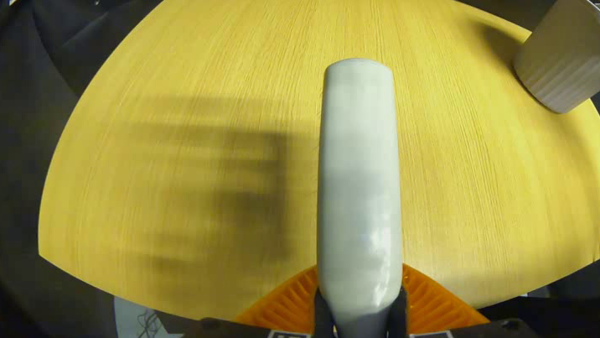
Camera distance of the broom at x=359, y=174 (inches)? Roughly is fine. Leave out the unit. 4
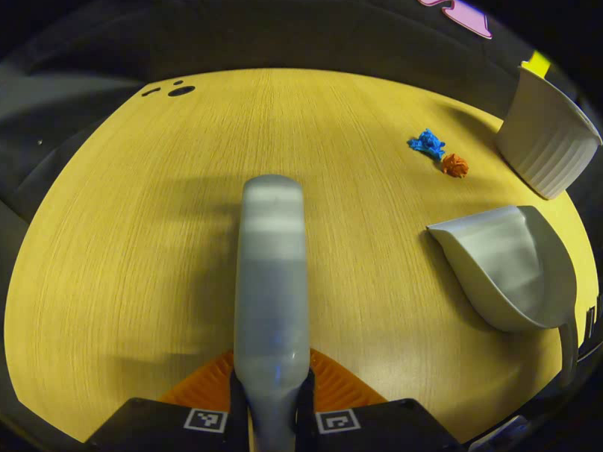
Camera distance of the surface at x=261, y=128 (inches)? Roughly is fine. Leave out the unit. 10
